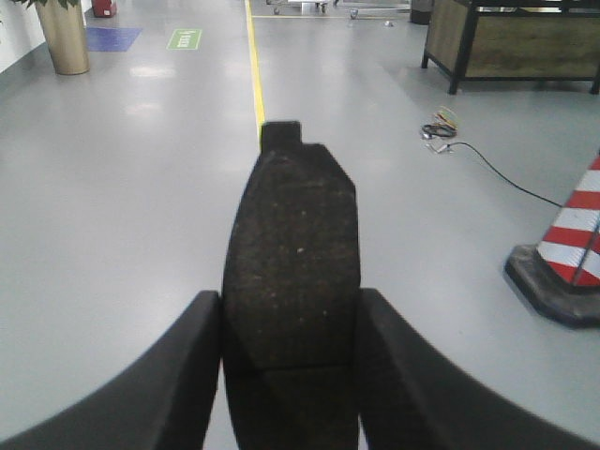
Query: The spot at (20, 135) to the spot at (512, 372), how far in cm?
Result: 253
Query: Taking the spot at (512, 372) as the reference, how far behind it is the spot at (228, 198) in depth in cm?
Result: 70
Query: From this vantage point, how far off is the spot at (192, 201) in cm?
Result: 198
